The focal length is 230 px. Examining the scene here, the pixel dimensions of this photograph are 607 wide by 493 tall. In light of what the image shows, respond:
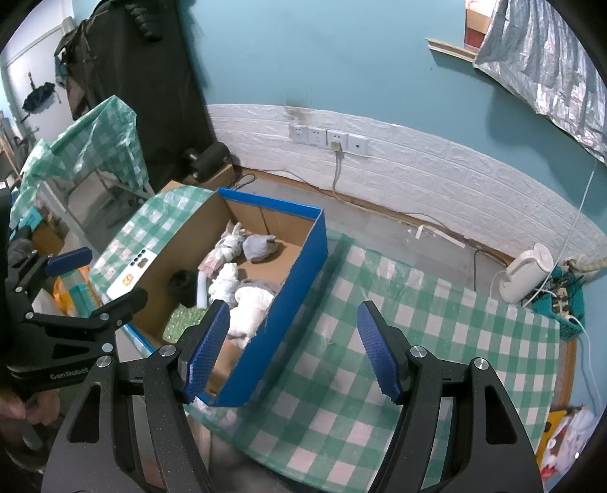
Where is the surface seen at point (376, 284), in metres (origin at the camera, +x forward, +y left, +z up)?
(0.380, -0.143, -0.068)

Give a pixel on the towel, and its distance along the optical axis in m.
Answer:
(250, 311), 0.304 m

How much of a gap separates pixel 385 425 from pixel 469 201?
796mm

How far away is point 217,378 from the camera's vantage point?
1.017 feet

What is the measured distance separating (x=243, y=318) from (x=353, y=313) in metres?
0.175

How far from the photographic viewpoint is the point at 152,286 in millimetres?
342

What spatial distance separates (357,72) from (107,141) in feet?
2.758

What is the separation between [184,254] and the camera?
393 mm

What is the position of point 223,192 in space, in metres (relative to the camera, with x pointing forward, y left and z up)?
(0.432, 0.135, 0.102)

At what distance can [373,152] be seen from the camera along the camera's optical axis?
0.781 metres

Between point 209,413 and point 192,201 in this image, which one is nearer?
point 209,413

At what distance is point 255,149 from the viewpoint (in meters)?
1.087

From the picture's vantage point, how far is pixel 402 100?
57.2 centimetres

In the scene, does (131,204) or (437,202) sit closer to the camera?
(437,202)

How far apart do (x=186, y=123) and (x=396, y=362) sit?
48.23 inches

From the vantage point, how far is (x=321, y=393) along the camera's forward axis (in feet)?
0.944

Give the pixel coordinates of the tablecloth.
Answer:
(417, 341)

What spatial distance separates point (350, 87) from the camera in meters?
0.631

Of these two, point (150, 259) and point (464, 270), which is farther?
point (464, 270)

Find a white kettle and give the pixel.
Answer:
[525,277]
